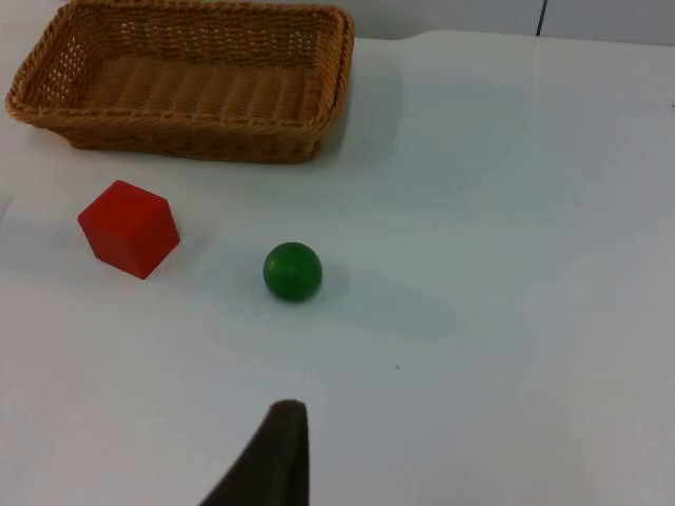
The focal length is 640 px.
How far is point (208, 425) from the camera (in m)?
0.424
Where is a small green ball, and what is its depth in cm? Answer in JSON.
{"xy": [292, 271], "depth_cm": 46.2}
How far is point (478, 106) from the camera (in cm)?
63.4
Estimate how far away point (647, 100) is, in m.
0.633
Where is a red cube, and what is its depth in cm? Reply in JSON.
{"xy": [129, 227], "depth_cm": 47.1}
